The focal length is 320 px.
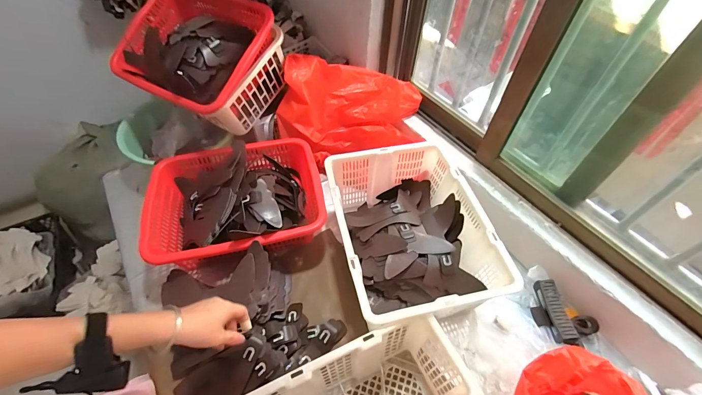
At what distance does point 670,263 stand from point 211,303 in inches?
34.65

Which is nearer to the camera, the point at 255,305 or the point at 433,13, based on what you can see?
the point at 255,305

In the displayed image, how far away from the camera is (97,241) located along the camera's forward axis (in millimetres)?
1397

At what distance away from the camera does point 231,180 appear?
2.419 feet

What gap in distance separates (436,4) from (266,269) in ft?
2.514

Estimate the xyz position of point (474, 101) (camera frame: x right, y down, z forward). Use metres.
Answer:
(0.577, -0.447, 1.486)

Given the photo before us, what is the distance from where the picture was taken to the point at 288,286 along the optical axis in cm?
73.1

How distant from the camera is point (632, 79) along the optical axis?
52.5 centimetres

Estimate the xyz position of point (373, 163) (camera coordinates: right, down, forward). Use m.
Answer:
(0.055, -0.082, 0.772)

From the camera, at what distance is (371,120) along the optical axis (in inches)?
36.51

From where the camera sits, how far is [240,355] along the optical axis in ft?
1.949

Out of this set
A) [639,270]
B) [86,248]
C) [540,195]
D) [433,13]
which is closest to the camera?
[639,270]

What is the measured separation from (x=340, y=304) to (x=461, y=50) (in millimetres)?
683

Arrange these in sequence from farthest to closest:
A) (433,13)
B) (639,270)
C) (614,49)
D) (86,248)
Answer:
(86,248) → (433,13) → (639,270) → (614,49)

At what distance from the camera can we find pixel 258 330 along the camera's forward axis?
62.6cm

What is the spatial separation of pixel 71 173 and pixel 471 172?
1.559 meters

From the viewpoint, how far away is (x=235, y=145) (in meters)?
0.812

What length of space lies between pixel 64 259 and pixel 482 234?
5.925 feet

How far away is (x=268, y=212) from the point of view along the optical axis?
759mm

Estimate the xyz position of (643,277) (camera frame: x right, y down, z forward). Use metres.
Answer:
(0.560, 0.153, 0.610)

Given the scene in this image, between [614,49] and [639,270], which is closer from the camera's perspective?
[614,49]

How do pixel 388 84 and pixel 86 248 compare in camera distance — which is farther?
pixel 86 248

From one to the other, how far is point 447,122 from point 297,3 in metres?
0.728
